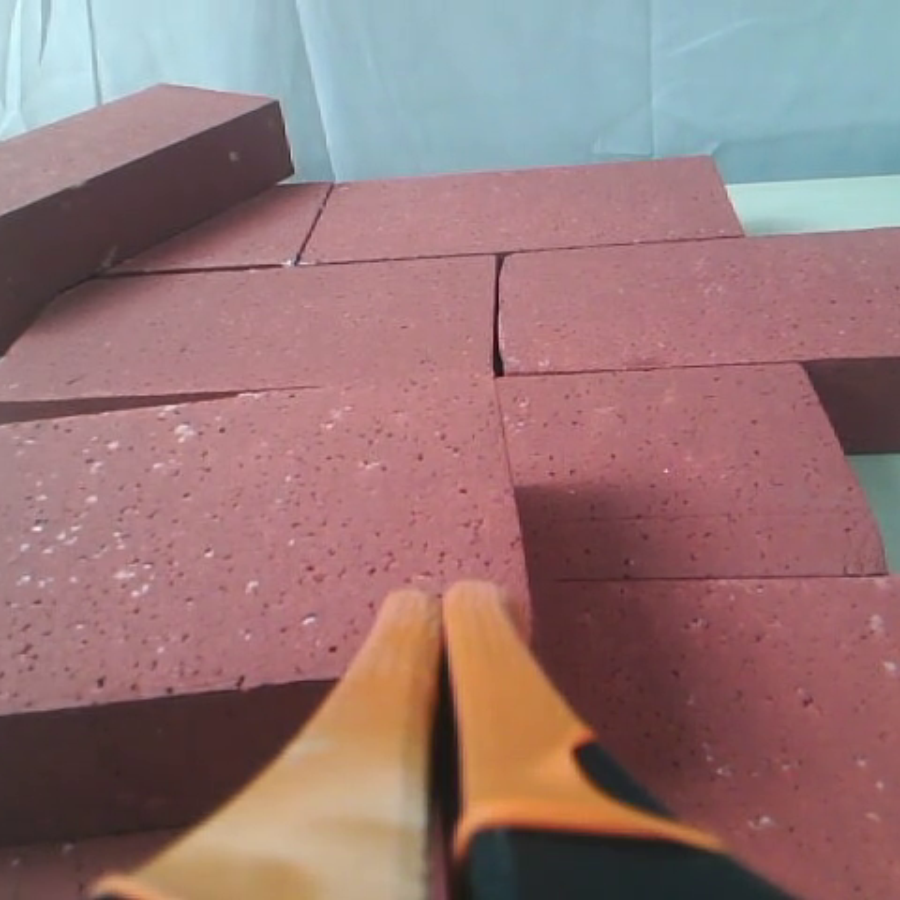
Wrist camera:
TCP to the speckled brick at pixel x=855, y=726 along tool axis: 97 millimeters
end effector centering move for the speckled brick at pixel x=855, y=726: right by 107 millimeters and down by 90 millimeters
